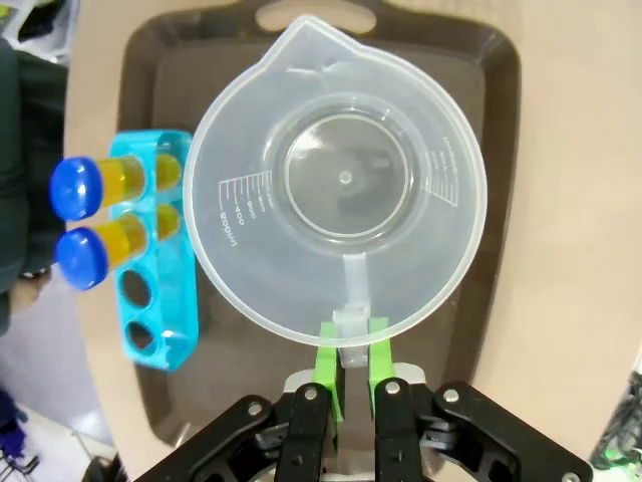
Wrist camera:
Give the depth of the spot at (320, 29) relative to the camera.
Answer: 9 centimetres
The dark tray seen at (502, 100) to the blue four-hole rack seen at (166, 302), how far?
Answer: 27 centimetres
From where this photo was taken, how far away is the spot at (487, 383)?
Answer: 29 centimetres
